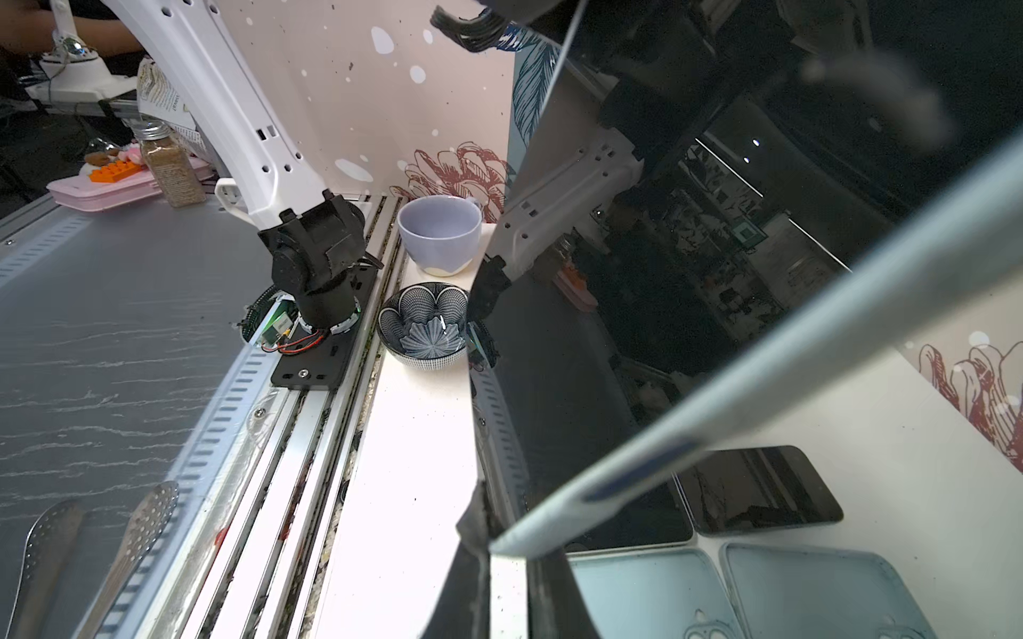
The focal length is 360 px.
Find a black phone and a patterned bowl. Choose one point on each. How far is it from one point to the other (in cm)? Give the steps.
Black phone: pixel (751, 489), depth: about 34.8 cm
Patterned bowl: pixel (421, 318), depth: about 44.4 cm
Offset across the image: about 37.6 cm
Depth offset = 44.4 - 34.8 = 9.6 cm
Distance = sqrt(offset across the image^2 + depth offset^2) = sqrt(37.6^2 + 9.6^2) = 38.8 cm
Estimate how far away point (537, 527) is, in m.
0.069
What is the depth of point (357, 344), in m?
0.437
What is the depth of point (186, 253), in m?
0.525
